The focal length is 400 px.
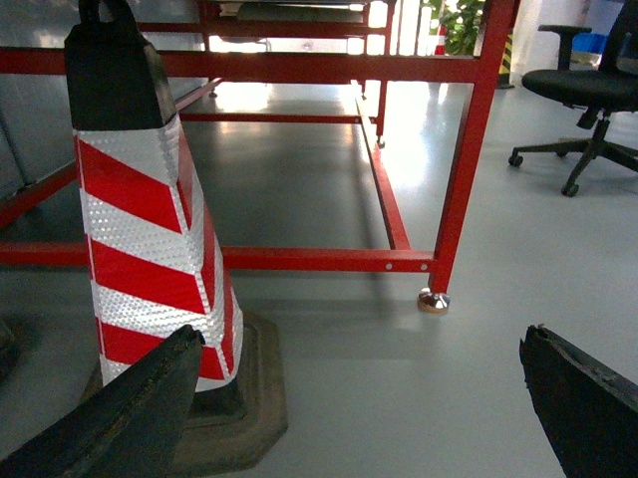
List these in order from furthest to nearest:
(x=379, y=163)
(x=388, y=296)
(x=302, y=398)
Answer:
(x=379, y=163)
(x=388, y=296)
(x=302, y=398)

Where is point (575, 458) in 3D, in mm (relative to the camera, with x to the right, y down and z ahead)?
(53, 45, 84)

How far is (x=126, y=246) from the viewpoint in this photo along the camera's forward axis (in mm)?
528

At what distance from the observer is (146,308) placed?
0.570 meters

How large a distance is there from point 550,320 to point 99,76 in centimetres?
102.8

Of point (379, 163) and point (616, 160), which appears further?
point (616, 160)

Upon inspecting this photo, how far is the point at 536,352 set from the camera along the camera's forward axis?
3.71 inches

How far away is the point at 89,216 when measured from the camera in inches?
19.91

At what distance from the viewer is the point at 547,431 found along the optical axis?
0.304ft

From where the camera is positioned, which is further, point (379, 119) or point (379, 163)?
point (379, 119)

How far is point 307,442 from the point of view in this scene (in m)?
0.686

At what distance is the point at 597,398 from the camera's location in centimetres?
7.6

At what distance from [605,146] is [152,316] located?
2.013 meters

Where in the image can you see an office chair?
[583, 91]

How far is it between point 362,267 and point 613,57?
1.780 meters

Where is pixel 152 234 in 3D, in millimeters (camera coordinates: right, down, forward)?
(-229, -17, 527)

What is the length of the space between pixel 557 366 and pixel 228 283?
0.677 m

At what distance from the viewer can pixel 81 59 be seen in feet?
1.440
